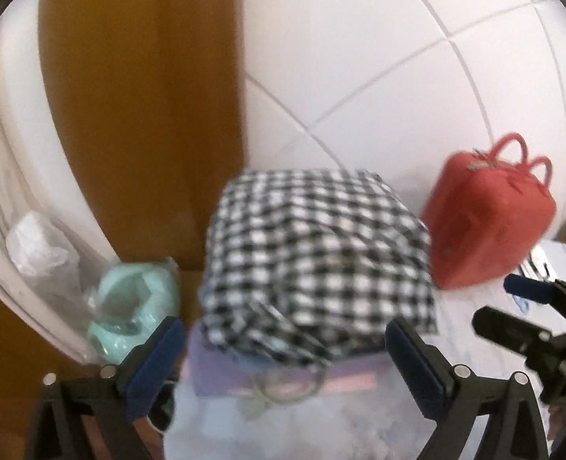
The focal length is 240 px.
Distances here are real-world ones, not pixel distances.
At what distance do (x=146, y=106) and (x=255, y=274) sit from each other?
1.122 feet

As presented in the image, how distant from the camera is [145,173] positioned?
1.357 ft

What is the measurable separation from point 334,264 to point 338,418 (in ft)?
0.682

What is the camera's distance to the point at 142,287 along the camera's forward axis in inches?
18.97

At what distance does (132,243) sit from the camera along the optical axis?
1.767 ft

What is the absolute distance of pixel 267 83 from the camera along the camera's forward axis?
16.44 inches

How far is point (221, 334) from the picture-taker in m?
0.206

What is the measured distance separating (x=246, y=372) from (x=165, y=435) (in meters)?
0.165

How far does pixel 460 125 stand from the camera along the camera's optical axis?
43.7cm

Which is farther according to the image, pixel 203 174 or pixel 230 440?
pixel 203 174

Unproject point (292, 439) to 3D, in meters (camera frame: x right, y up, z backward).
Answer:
(0.010, -0.258, -0.220)

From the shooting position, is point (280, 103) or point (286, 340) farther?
point (280, 103)

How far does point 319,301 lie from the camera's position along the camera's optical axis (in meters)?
0.212

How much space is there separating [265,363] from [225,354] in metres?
0.044

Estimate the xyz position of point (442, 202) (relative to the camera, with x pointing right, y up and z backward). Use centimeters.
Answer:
(23.6, 4.4, -30.5)

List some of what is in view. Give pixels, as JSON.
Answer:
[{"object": "white plastic bag", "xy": [37, 239]}]

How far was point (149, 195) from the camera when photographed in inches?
17.50

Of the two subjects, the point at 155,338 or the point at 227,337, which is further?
the point at 227,337
